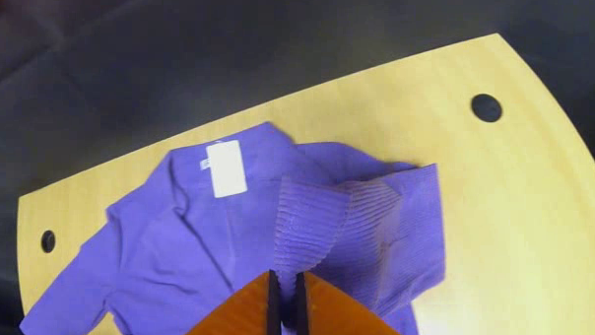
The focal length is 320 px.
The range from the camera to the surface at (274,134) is 46.0 cm.
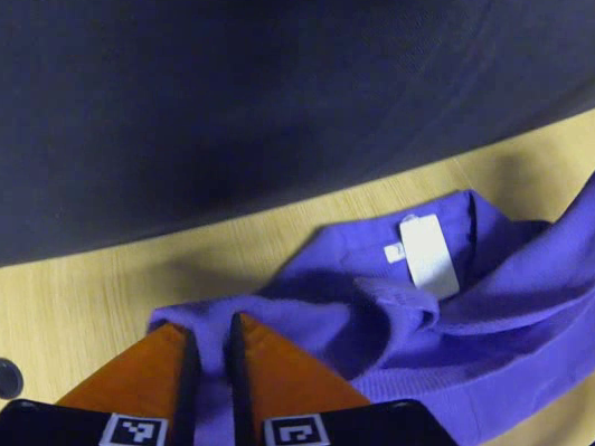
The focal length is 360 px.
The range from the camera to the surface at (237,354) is 11.9 cm.
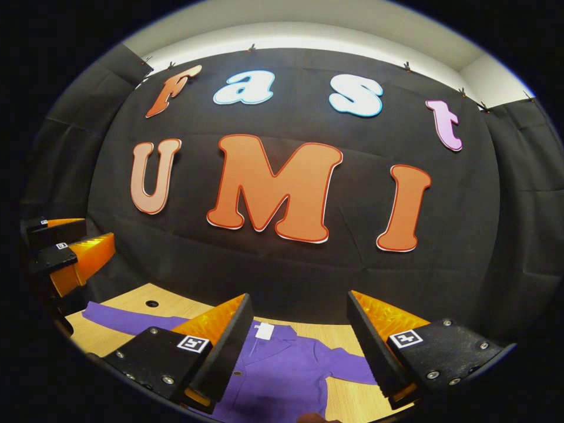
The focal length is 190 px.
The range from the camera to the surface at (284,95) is 49.8 cm.
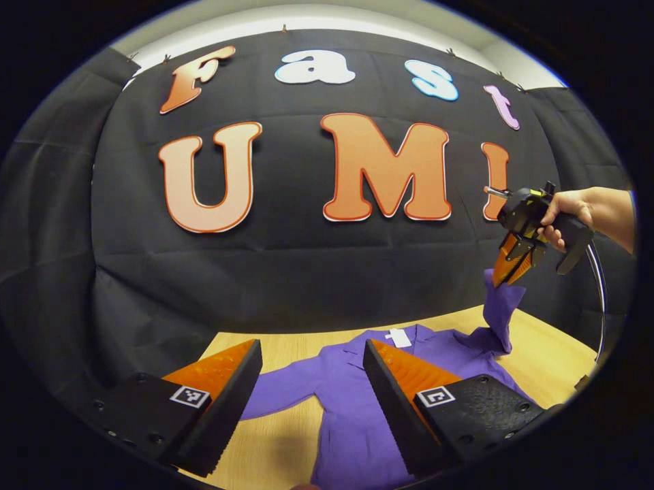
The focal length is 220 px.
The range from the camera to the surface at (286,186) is 53.4 cm.
